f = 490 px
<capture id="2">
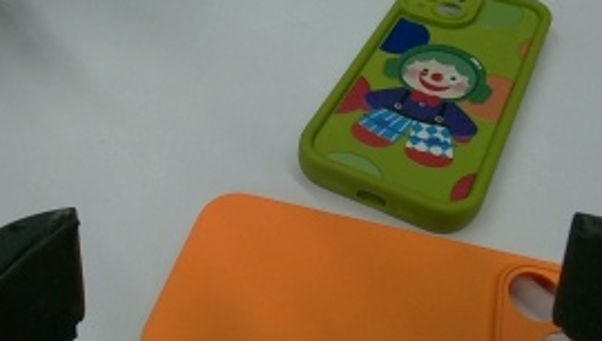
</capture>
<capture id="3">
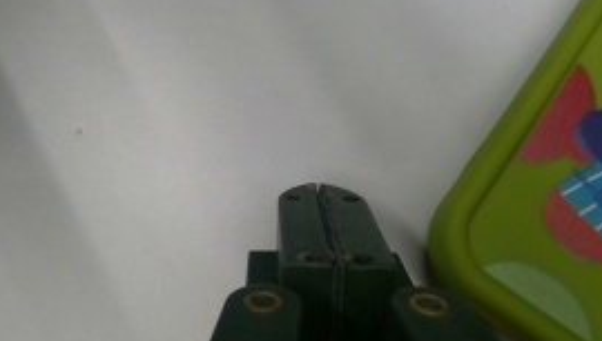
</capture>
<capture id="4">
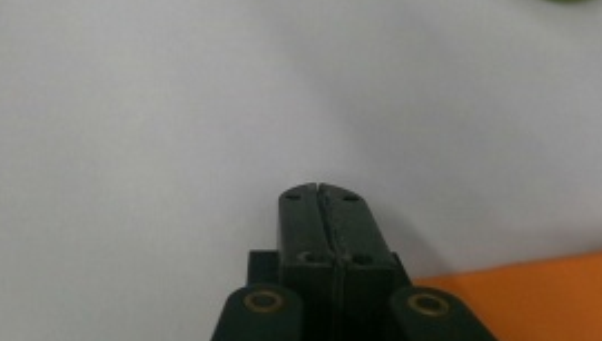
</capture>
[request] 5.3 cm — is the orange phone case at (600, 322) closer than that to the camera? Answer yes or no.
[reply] no
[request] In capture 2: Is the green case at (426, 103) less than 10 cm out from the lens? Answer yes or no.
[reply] no
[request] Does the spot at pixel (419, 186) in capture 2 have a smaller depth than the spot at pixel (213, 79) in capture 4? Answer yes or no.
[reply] no
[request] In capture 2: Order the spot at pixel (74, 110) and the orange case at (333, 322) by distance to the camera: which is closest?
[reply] orange case at (333, 322)
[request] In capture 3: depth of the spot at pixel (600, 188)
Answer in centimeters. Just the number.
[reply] 10.8
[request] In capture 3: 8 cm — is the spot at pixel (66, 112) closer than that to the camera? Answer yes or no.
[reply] no
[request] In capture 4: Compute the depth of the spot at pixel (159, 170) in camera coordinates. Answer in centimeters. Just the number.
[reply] 12.2
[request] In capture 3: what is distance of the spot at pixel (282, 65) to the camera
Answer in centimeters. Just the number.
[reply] 12.8
